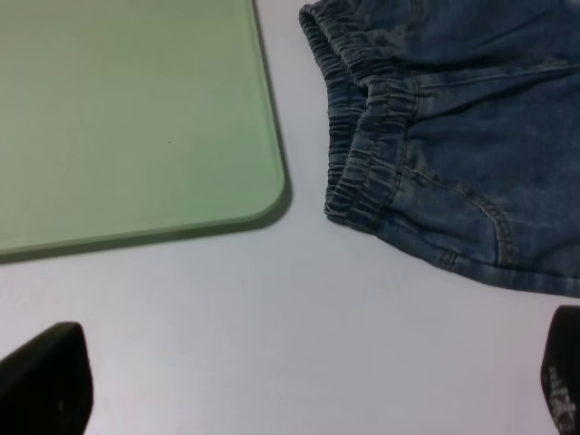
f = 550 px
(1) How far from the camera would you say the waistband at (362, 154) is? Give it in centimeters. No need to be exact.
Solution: about 40 centimetres
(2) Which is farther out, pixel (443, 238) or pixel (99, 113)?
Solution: pixel (99, 113)
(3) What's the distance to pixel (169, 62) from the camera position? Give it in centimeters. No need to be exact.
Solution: about 48 centimetres
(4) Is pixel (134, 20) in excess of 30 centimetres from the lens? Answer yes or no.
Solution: yes
